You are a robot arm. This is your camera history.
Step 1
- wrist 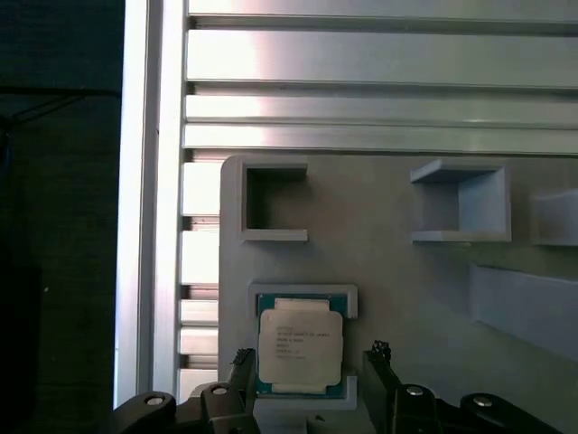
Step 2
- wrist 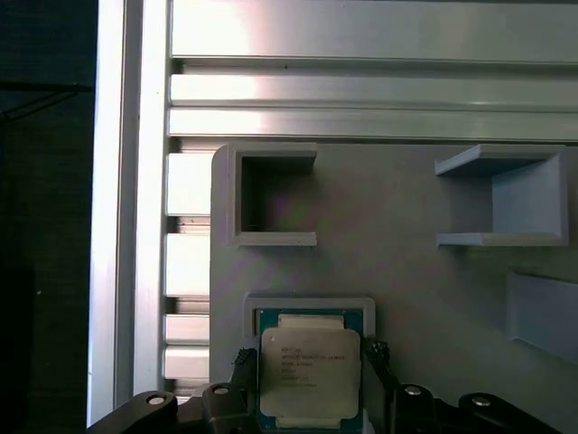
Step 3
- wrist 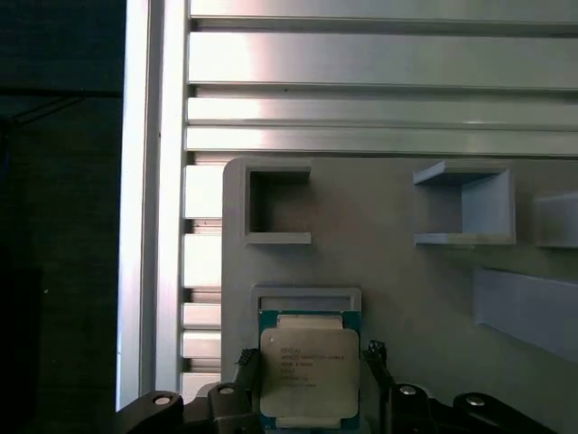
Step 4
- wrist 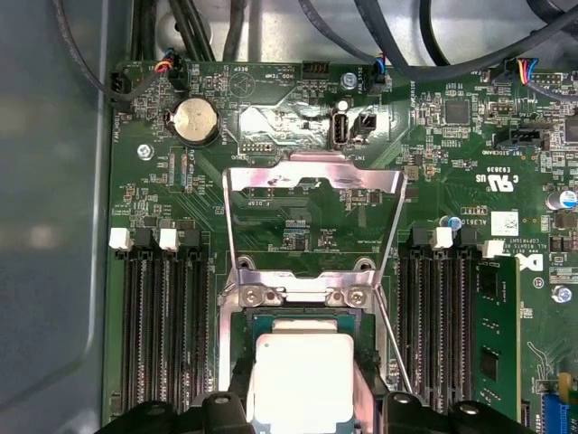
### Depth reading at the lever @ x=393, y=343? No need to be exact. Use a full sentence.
The scene depth at the lever @ x=393, y=343 is 15 centimeters.

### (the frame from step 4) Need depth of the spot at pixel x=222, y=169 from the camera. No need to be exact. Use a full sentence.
Looking through the camera, the spot at pixel x=222, y=169 is about 17 centimeters away.

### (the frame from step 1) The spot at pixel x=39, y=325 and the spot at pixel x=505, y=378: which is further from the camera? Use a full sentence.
Of the pair the spot at pixel x=39, y=325 and the spot at pixel x=505, y=378, the one farther out is the spot at pixel x=39, y=325.

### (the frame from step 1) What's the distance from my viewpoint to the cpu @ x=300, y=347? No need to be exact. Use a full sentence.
From the lens, the cpu @ x=300, y=347 is about 18 centimeters away.

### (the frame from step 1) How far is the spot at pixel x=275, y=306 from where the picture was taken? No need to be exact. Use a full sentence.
The scene depth at the spot at pixel x=275, y=306 is 19 centimeters.

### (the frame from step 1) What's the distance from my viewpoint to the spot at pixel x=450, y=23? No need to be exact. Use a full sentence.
The spot at pixel x=450, y=23 appears at a camera distance of 21 centimeters.

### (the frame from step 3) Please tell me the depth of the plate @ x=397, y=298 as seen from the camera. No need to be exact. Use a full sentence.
The estimated depth of the plate @ x=397, y=298 from the camera is 20 centimeters.

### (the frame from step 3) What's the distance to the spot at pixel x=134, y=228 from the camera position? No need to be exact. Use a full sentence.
In camera coordinates, the spot at pixel x=134, y=228 has a depth of 21 centimeters.

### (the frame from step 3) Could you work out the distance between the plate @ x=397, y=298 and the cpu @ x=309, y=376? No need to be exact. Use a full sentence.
The 3D distance between the plate @ x=397, y=298 and the cpu @ x=309, y=376 comes to 7 centimeters.

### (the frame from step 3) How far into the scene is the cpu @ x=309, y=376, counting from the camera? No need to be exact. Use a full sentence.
From the look of it, the cpu @ x=309, y=376 is 15 centimeters from the camera.

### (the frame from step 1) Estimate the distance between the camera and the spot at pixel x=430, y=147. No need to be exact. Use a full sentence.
In camera coordinates, the spot at pixel x=430, y=147 has a depth of 21 centimeters.

